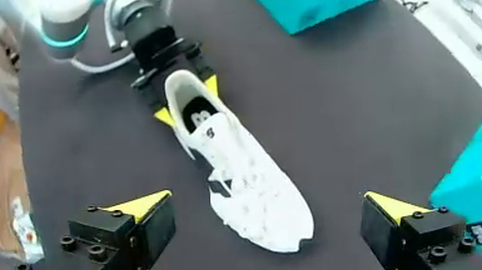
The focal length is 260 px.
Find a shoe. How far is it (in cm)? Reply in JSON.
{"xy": [257, 200], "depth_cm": 30.7}
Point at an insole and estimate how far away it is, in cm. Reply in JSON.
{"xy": [198, 109], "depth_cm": 39.0}
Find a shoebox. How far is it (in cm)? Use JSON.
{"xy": [302, 0], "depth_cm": 45.4}
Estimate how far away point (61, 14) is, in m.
0.307
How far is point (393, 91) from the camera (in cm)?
47.4
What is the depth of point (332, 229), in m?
0.356
